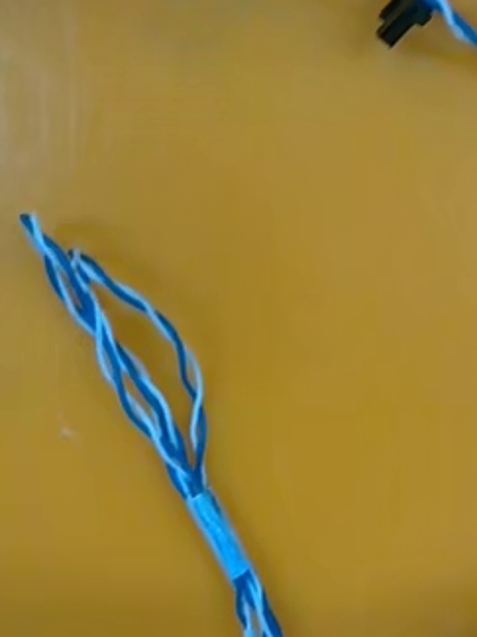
Tell me how far it is between point column 356, row 77 and point column 211, row 604. [centimeters] Reply in plain English.
From point column 356, row 77 to point column 211, row 604 it is 10.5cm.
Tell me the distance from the viewpoint to point column 211, row 604. [centimeters] Reply in plain English.
The z-distance from the camera to point column 211, row 604 is 15.6cm.
How far off is point column 356, row 77 from whoever took this picture? [centimeters] Reply in plain English.
The estimated depth of point column 356, row 77 from the camera is 14.0cm.
Distance of point column 436, row 514 from camera < 10cm?
no
What is the distance between the camera and point column 436, row 390? [centimeters] Reply in plain English.
Judging by eye, point column 436, row 390 is 14.6cm from the camera.
Kindly provide the distance between point column 436, row 390 and point column 220, row 156. [centimeters] Reply in plain English.
From point column 436, row 390 to point column 220, row 156 it is 5.9cm.
For the log: distance between point column 436, row 514 and point column 158, row 238? [centimeters] Reply in plain English.
distance from point column 436, row 514 to point column 158, row 238 is roughly 7.6cm
